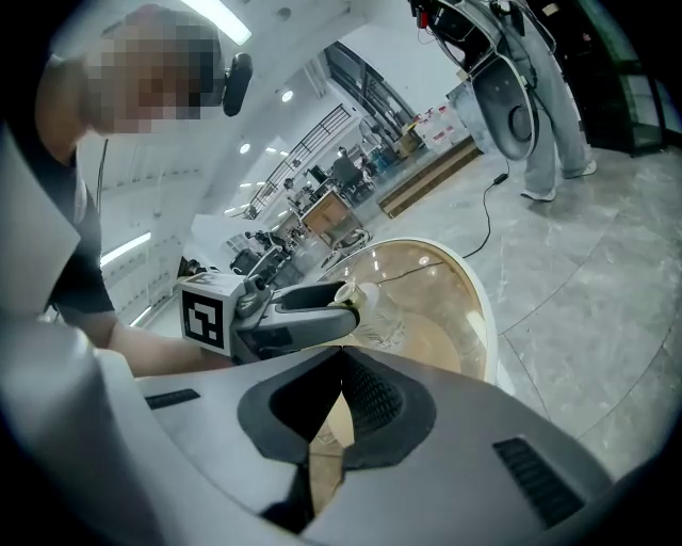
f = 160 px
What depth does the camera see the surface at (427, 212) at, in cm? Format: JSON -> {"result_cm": 136.0}
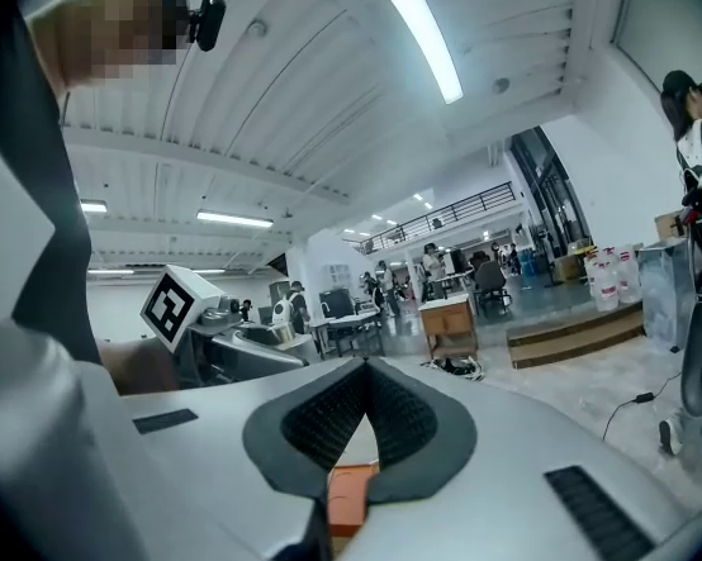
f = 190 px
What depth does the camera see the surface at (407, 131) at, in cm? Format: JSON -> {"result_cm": 193.2}
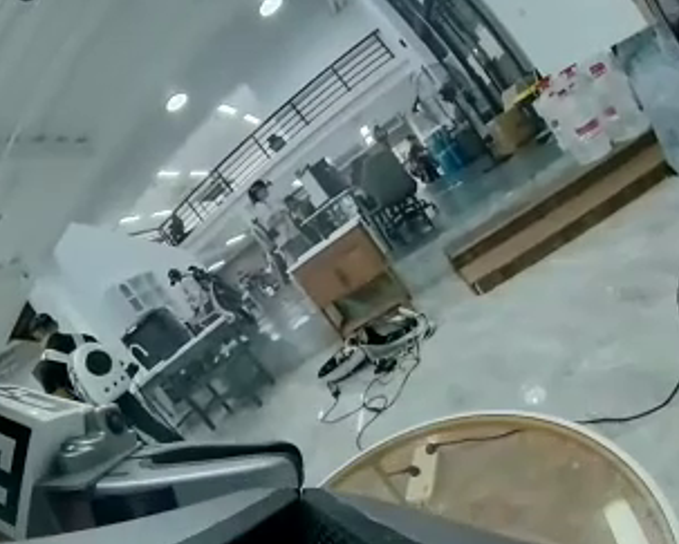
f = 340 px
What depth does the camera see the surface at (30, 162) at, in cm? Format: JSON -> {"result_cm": 201.1}
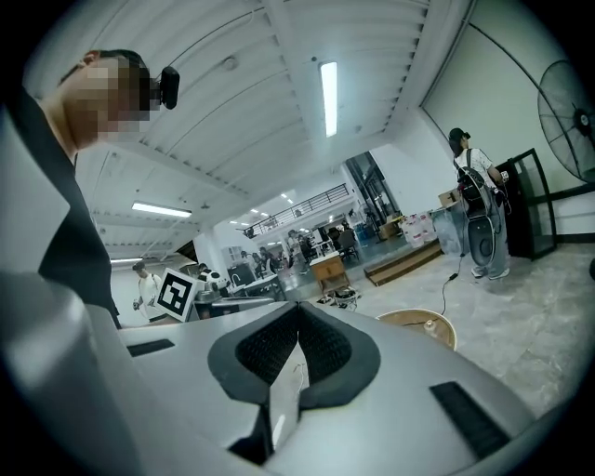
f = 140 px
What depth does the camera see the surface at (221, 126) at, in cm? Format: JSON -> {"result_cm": 143.6}
